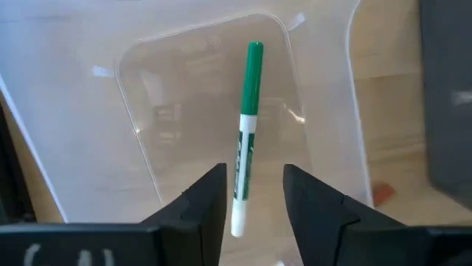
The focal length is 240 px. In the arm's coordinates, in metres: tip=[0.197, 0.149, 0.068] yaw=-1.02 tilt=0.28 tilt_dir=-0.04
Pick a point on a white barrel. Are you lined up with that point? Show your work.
White barrel: at (245, 140)
Where the gripper would land: (239, 152)
Error right in the picture ≈ 0.004 m
Error up in the picture ≈ 0.008 m
Picture right, in the arm's axes = (cos(yaw), sin(yaw)) = (cos(-1.02), sin(-1.02)) = (0.523, -0.852)
Picture up, in the arm's axes = (-sin(yaw), cos(yaw)) = (0.852, 0.523)
Move = error right · picture right + error up · picture up = 0.004 · (0.523, -0.852) + 0.008 · (0.852, 0.523) = (0.009, 0.001) m
New position = tip + move = (0.197, 0.149) + (0.009, 0.001) = (0.206, 0.150) m
Length of the move = √(0.009² + 0.001²) = 0.009 m
Lined up (within 0.02 m)? 0.009 < 0.02, so yes
